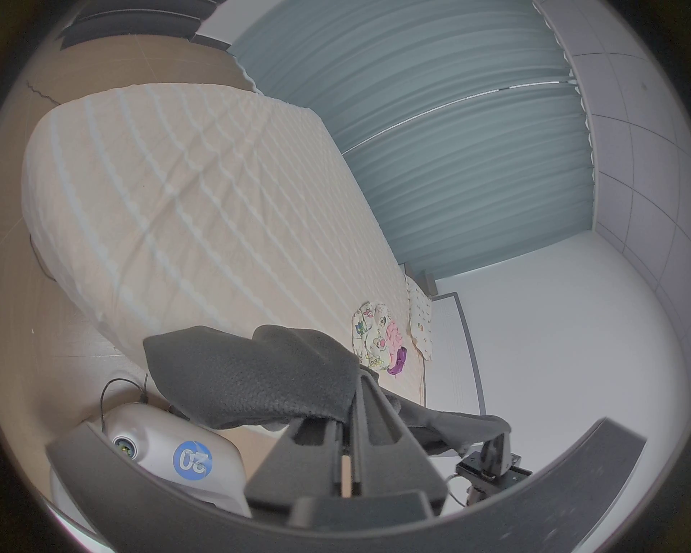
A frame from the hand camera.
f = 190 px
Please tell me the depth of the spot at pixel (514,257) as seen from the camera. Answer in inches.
66.0 inches
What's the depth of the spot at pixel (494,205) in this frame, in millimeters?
1439 millimeters
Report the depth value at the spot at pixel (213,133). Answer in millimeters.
320 millimeters
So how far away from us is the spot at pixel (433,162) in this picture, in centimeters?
137.3 centimeters
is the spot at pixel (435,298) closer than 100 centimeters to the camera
no
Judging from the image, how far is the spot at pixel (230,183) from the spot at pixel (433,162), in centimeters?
165.3 centimeters
